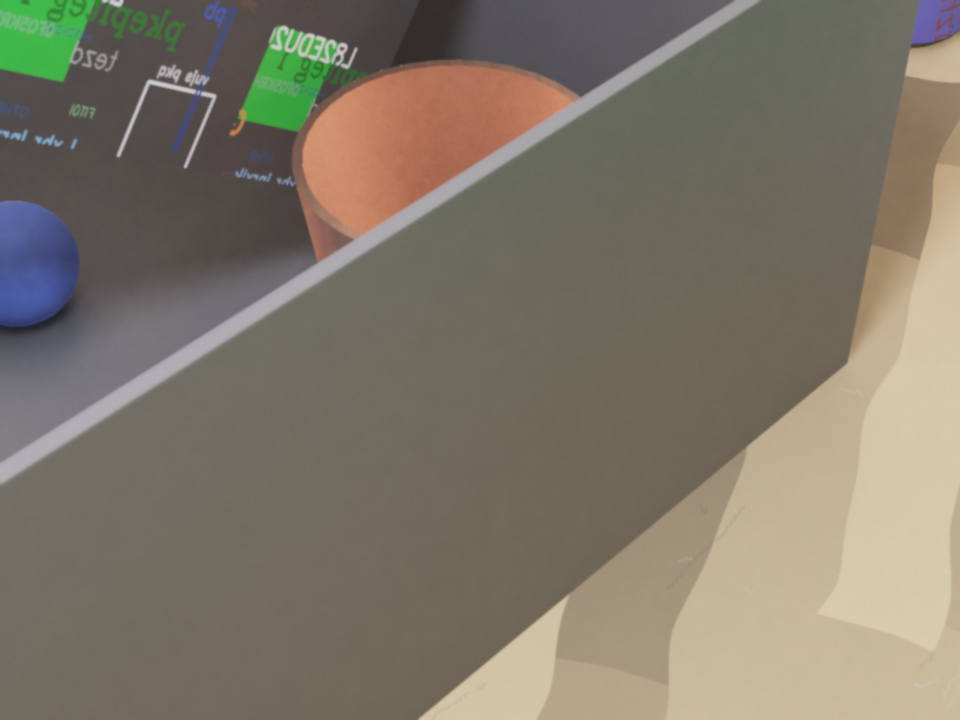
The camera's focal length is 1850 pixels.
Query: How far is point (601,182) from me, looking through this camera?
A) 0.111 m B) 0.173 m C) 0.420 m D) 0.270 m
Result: C)
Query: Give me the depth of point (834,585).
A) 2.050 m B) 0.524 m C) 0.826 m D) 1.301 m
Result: B)
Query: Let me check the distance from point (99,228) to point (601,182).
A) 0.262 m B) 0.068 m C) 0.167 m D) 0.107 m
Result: A)
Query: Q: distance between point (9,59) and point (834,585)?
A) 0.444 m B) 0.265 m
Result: B)
